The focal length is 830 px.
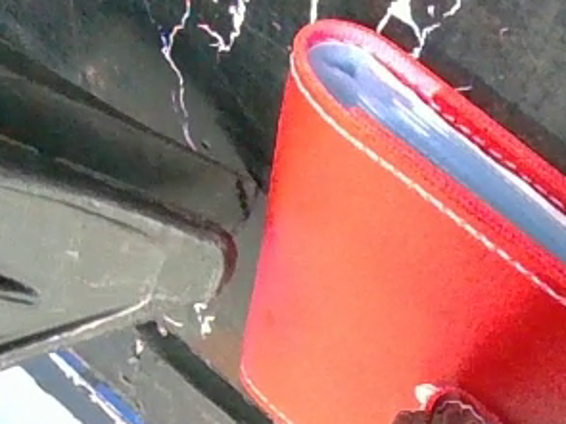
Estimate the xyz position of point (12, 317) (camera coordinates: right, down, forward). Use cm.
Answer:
(-4.7, 1.9, 15.7)

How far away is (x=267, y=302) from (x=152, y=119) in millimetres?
54

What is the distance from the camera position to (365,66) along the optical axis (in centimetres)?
13.2

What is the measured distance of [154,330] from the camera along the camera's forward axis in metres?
0.29

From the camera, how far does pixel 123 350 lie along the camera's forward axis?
316 mm

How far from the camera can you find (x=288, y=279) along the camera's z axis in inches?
6.40

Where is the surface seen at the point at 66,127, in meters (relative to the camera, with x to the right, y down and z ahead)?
(-0.042, -0.016, 0.179)

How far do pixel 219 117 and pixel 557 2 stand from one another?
0.09m

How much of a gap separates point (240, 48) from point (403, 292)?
5.7 cm

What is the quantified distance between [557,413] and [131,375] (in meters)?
0.22

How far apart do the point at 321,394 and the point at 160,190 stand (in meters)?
0.05

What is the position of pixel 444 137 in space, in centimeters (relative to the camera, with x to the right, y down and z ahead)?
(2.4, -1.1, 12.4)

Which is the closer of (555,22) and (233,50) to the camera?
(555,22)

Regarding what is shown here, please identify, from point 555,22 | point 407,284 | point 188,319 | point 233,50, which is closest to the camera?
point 555,22

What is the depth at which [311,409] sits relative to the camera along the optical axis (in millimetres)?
187

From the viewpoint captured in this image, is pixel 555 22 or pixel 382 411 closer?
pixel 555 22

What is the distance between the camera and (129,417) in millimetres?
348

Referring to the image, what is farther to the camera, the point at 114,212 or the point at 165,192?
the point at 165,192

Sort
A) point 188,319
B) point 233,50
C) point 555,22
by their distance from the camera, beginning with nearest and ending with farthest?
point 555,22 → point 233,50 → point 188,319

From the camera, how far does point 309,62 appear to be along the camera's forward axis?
0.436 ft

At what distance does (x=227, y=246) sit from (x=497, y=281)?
53mm

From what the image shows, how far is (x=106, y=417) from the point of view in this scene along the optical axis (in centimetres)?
36.7

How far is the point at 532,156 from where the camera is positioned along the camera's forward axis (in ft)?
0.40
